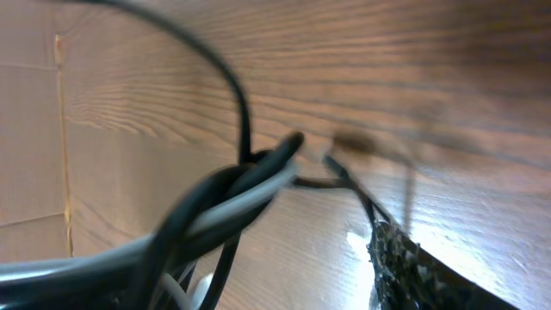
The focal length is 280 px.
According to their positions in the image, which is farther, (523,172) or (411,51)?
(411,51)

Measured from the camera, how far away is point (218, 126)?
11.84 inches

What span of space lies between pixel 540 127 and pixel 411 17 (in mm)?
91

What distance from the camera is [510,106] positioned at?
14.2cm

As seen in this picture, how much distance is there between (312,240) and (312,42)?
159 mm

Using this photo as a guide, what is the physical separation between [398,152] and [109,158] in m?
0.520

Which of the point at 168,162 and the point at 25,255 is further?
the point at 25,255

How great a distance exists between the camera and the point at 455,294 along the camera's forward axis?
2.47 inches

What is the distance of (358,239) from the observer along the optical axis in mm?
204

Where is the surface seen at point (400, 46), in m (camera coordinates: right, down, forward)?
(0.080, -0.067, 0.175)

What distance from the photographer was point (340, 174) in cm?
21.0

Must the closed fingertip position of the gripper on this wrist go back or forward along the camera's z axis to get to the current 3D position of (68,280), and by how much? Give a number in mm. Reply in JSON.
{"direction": "back", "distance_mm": 28}

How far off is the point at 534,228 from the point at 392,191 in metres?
0.071

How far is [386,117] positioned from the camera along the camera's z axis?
0.602 feet

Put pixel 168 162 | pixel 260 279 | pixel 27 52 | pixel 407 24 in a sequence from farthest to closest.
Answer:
pixel 27 52, pixel 168 162, pixel 260 279, pixel 407 24

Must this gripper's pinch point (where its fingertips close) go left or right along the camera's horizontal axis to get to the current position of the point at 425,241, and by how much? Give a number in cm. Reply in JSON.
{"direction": "right", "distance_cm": 9.6}

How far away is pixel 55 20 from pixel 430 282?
92.1cm

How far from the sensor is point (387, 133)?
18.4 centimetres

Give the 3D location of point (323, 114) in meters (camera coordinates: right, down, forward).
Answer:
(0.039, -0.030, 0.215)

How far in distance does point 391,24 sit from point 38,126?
84.0cm

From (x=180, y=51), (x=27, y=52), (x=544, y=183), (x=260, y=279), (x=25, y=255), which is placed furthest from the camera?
(x=25, y=255)

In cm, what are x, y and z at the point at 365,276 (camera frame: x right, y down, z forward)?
(6.8, 9.0, 20.3)

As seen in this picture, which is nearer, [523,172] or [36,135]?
[523,172]

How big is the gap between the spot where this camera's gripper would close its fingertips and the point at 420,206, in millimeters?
123

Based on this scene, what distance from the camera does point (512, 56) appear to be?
0.140 m

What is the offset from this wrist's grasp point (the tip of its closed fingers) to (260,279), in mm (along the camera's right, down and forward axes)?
(-12, 91, 183)

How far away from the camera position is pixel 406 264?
0.284 feet
